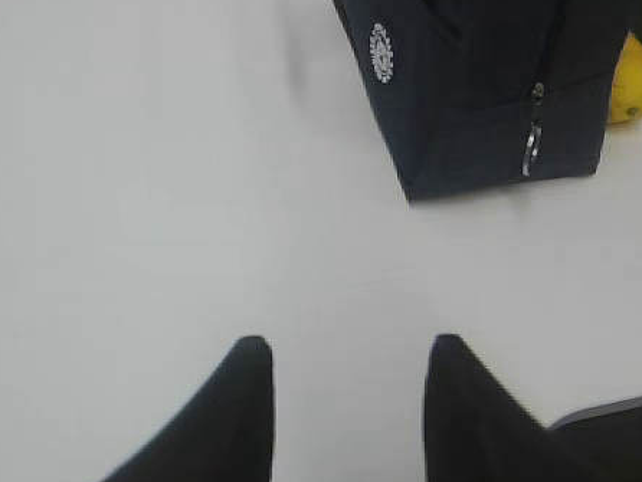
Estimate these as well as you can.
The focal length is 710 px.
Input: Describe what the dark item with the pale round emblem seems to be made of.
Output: It seems to be made of dark fabric.
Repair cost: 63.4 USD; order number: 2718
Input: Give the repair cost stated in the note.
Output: The repair cost is 63.4 USD.
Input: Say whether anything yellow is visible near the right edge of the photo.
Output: Yes, something yellow is.
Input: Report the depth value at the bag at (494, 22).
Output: The camera depth at the bag at (494, 22) is 0.338 m.
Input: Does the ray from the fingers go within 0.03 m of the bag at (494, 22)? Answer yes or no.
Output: No.
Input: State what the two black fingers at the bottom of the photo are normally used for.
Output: They are normally used for gripping and picking up objects.
